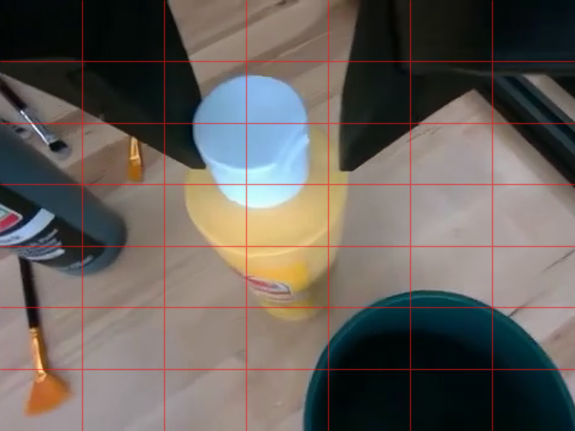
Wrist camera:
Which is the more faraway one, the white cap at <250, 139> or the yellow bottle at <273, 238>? yellow bottle
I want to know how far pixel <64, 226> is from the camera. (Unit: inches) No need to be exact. 8
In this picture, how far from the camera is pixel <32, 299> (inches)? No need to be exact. 10
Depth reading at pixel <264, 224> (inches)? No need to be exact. 4
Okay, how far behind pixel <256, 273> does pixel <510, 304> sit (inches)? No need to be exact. 4
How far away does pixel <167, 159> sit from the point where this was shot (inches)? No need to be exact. 11
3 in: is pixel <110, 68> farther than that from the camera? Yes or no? no
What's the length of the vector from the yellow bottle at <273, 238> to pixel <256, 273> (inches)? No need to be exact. 1
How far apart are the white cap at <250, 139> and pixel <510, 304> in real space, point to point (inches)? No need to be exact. 8
